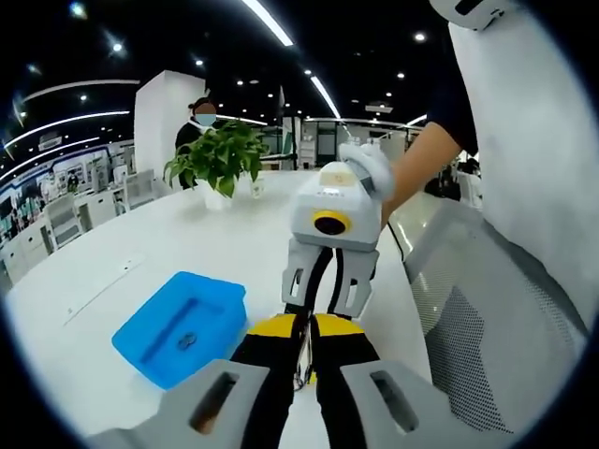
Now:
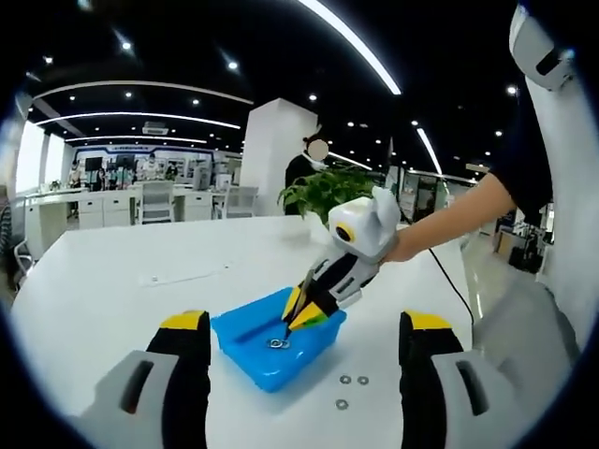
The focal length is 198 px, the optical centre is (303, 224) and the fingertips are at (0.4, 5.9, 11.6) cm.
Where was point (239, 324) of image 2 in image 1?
[144, 332]
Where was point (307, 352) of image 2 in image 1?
[219, 339]
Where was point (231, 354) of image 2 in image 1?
[147, 373]
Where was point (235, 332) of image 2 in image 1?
[143, 344]
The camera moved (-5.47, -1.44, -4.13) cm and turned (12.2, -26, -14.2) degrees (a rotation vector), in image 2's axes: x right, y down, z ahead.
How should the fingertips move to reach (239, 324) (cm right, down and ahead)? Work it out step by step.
Same point in image 1: (144, 332)
Lens distortion: too large to triangulate
Depth by eye ≈ 25.4 cm
Right of the camera ≈ -9.5 cm
Down from the camera ≈ 14.6 cm
Offset = (right, down, depth) - fingertips = (-9.5, 14.6, 25.4) - (0.4, 5.9, 11.6) = (-9.9, 8.7, 13.8) cm
Would the fingertips close on that exact spot? no
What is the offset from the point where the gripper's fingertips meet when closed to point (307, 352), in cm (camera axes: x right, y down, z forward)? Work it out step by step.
Same point in image 1: (219, 339)
Lens distortion: too large to triangulate
Depth by eye ≈ 20.2 cm
Right of the camera ≈ 0.5 cm
Down from the camera ≈ 15.3 cm
Offset = (right, down, depth) - fingertips = (0.5, 15.3, 20.2) - (0.4, 5.9, 11.6) = (0.1, 9.4, 8.6) cm
Would the fingertips close on that exact spot? no
